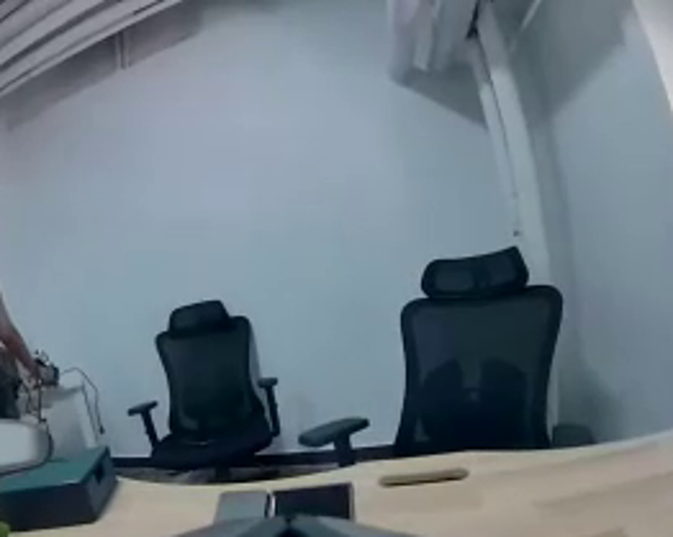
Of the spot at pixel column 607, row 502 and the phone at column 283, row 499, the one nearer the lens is the phone at column 283, row 499.
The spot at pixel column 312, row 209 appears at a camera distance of 1.91 m.
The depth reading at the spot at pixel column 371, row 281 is 1.87 m.
